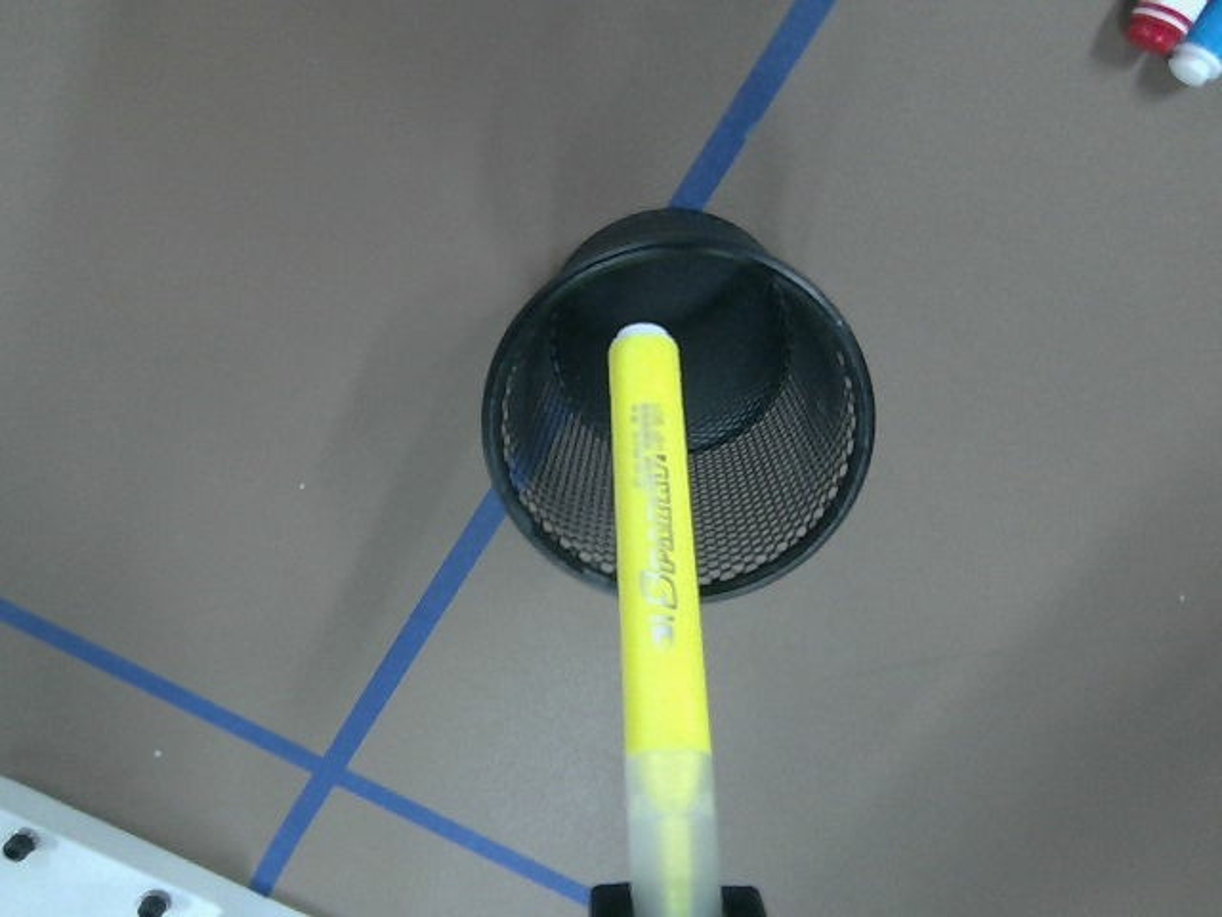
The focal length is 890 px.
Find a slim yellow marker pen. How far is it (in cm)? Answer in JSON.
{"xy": [669, 746], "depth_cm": 15.1}
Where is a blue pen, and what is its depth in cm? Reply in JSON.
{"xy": [1198, 56], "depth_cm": 24.5}
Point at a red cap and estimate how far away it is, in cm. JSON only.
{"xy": [1156, 37], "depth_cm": 24.5}
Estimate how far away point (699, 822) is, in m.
0.146
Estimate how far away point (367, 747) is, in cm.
36.1
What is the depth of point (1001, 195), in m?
0.272
